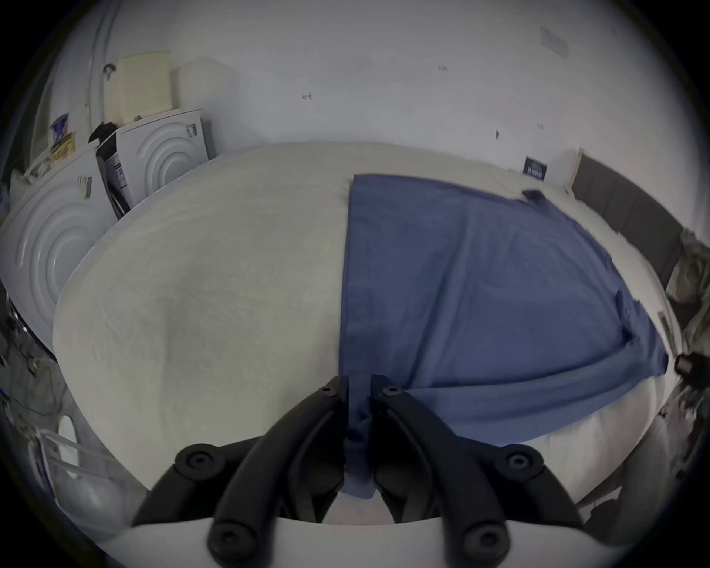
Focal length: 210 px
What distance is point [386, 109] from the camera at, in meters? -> 0.769 m
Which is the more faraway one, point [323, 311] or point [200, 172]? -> point [200, 172]
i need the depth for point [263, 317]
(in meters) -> 0.164 m
